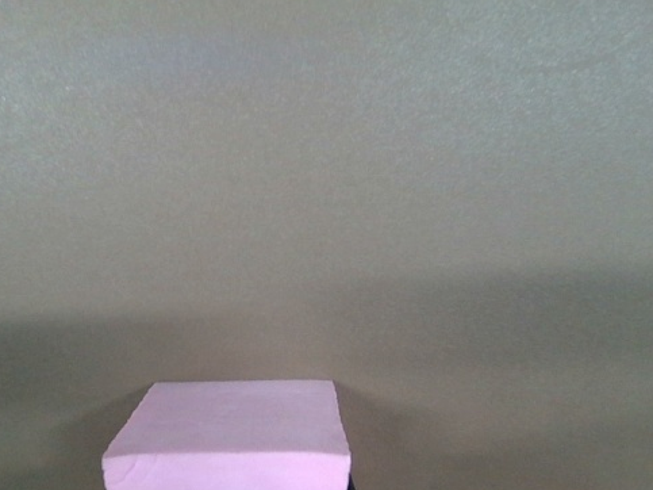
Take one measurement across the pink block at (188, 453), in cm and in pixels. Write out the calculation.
Real span ≈ 5.8 cm
Edges: (103, 456), (347, 450)
Apparent span = √((347 − 103)² + (456 − 450)²) = 244 px
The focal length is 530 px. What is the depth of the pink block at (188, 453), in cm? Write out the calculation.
Distance = focal length × real span / apparent span = 530 × 5.8 / 244 = 12.6 cm
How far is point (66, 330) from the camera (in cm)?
18.1
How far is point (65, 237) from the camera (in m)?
0.17
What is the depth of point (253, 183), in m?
0.17
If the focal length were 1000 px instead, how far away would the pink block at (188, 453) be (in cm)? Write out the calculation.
Distance = focal length × real span / apparent span = 1000 × 5.8 / 244 = 23.8 cm
